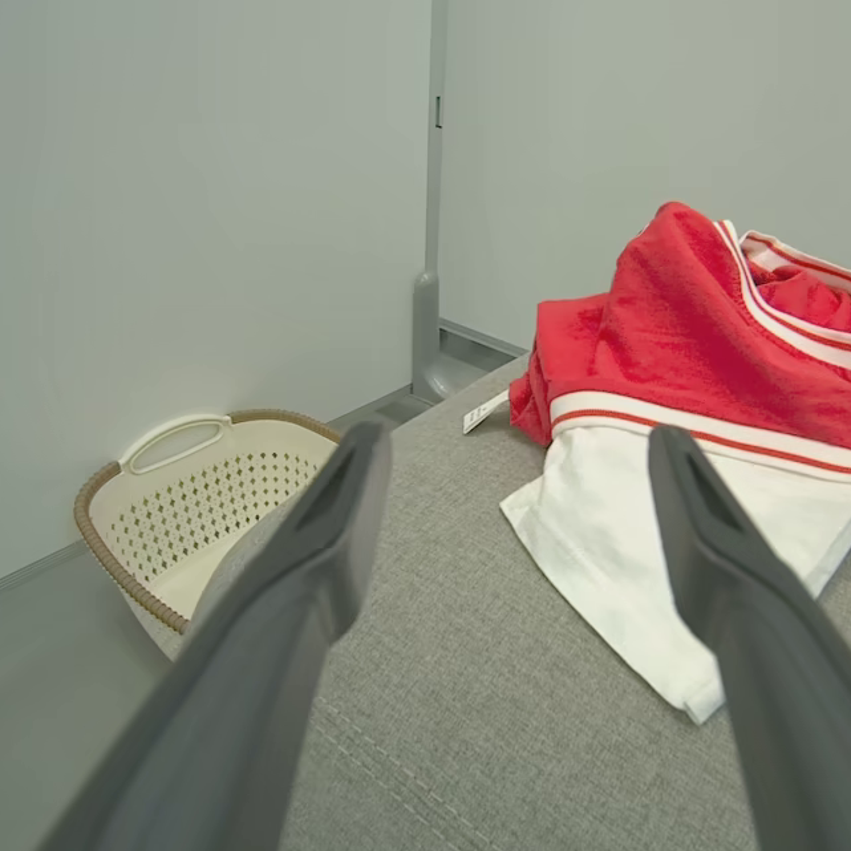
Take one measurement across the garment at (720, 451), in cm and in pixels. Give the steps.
Real size: about 18.6 cm
Endpoints: (549, 302), (842, 558)
Size in the image = sqrt((842 - 549)^2 + (558 - 302)^2) = 389 px
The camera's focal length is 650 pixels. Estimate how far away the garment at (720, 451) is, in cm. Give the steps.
Depth = focal length * real size / size in the image = 650 * 18.6 / 389 = 31.1 cm
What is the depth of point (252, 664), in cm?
6.7
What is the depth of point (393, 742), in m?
0.213
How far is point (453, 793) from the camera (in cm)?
20.1
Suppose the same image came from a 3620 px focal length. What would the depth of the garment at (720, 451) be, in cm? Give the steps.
Depth = focal length * real size / size in the image = 3620 * 18.6 / 389 = 173.1 cm
